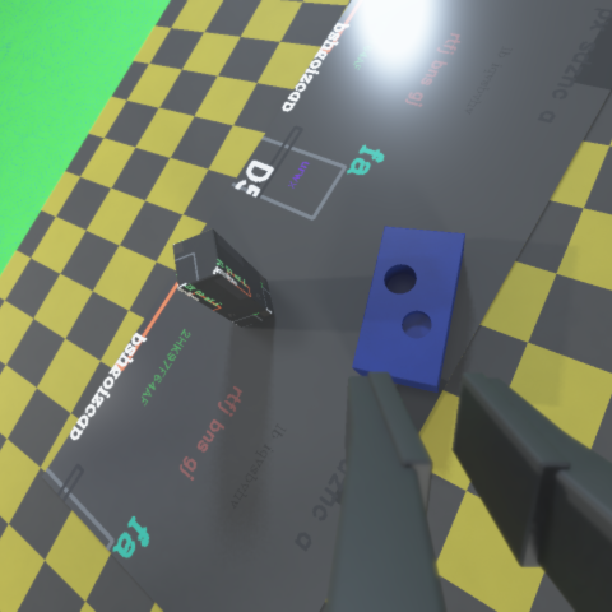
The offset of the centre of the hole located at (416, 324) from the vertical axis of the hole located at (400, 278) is 3 cm.
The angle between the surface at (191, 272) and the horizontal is 0°.
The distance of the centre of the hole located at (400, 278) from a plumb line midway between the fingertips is 10 cm.
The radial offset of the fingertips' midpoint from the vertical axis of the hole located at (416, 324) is 7 cm.
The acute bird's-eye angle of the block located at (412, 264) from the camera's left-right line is 75°.
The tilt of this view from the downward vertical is 25°.
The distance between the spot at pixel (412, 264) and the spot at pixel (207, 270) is 13 cm.
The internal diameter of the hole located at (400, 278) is 2 cm.
